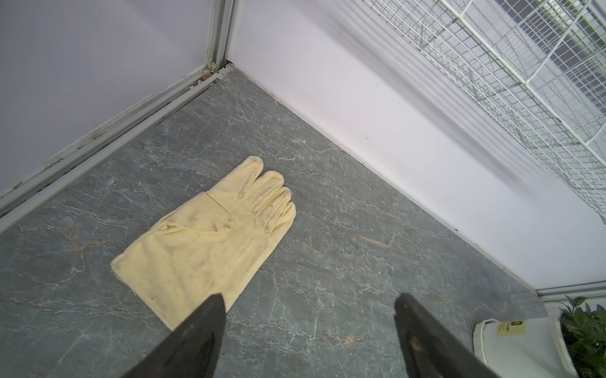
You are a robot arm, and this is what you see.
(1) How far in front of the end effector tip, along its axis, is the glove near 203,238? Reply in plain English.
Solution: The glove near 203,238 lies ahead of the gripper tips, along the gripper axis, by 6.5 inches.
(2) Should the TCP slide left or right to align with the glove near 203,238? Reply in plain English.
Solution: With the gripper as reference, the glove near 203,238 sits to the left.
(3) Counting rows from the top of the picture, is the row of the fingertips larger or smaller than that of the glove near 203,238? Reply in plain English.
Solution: The row number is larger for the fingertips.
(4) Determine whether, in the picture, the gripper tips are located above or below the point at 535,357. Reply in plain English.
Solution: The gripper tips appear above the point at 535,357 in the picture.
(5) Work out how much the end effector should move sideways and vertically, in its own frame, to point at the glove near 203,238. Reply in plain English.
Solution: In the end effector's frame, pointing the fingers straight at the glove near 203,238 calls for a shift of 5.5 inches to the left and 4.0 inches down.
